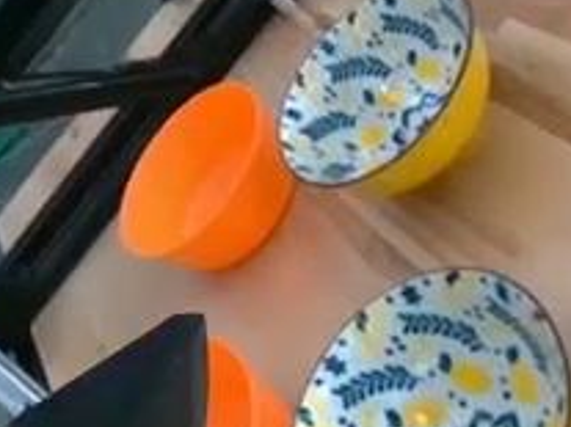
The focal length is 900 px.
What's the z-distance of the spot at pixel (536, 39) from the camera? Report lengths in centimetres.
44.6 cm.
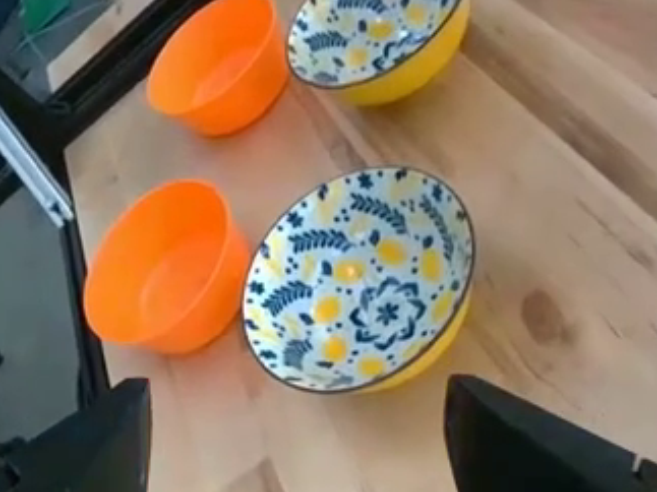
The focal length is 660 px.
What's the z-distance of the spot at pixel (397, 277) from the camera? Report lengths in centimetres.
35.9 cm.
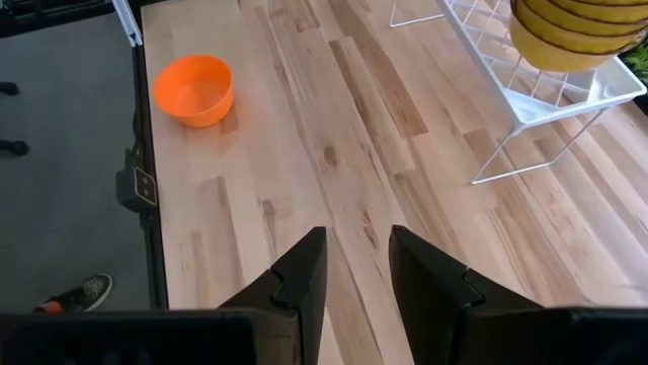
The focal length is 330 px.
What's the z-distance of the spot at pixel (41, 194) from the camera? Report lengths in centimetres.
139.6 cm.
